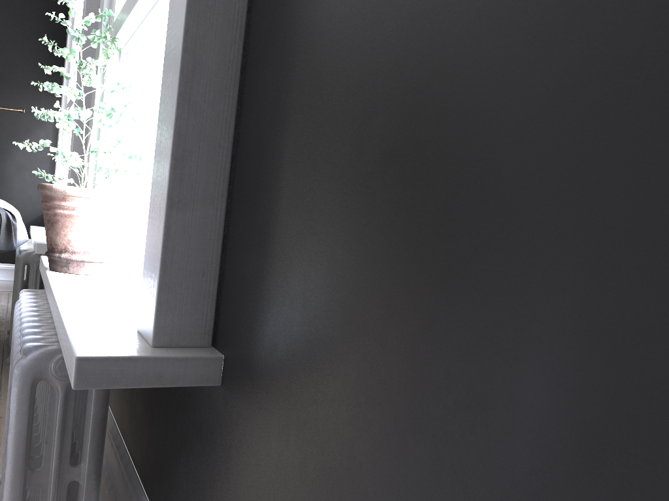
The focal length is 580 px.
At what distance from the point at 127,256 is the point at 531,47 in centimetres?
258

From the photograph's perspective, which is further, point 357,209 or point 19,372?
point 19,372

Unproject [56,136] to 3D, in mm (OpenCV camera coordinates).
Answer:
(-3385, -1537, 7053)

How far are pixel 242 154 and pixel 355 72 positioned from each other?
47 centimetres

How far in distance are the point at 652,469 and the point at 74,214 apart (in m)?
2.21

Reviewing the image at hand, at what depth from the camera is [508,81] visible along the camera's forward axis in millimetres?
574

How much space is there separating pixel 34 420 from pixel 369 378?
5.40ft

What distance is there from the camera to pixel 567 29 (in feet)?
1.69

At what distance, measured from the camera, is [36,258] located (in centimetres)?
404

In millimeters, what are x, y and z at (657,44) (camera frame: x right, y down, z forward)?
(246, -166, 441)

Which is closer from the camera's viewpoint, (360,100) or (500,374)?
(500,374)

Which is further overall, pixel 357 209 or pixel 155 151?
pixel 155 151

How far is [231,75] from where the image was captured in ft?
4.18

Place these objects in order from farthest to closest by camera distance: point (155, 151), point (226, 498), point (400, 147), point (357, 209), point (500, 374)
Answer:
point (155, 151), point (226, 498), point (357, 209), point (400, 147), point (500, 374)

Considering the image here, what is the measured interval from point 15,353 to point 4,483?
35 cm

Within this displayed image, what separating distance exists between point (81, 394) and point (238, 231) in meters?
0.91

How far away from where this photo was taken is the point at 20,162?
272 inches

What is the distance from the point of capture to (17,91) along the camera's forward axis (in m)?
6.81

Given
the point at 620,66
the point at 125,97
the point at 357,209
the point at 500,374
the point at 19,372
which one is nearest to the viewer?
the point at 620,66

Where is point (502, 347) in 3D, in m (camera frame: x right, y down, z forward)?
(0.16, 0.08, 0.56)

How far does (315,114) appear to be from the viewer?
951 millimetres

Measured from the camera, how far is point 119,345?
1.24 metres

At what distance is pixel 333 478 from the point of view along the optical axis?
81 centimetres
